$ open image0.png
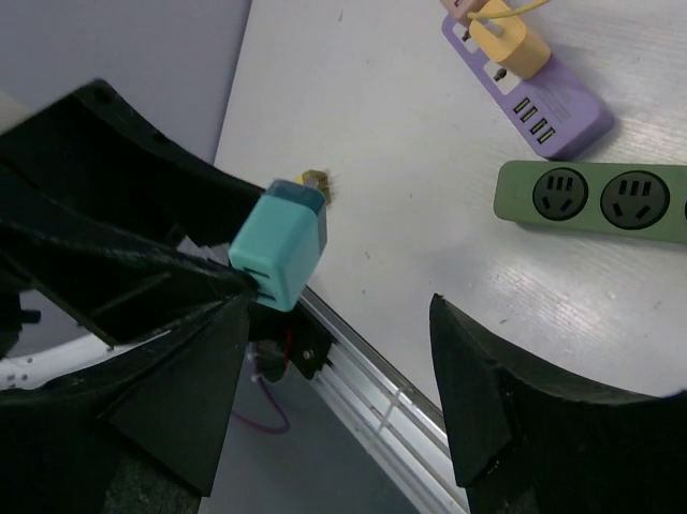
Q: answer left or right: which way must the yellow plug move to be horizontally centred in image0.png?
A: left
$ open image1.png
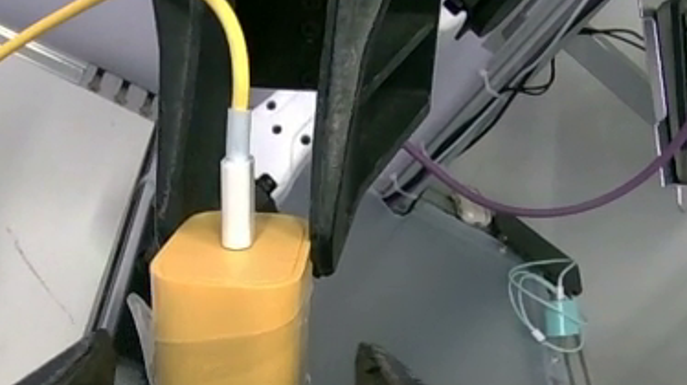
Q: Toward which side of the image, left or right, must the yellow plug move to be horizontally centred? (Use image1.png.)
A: right
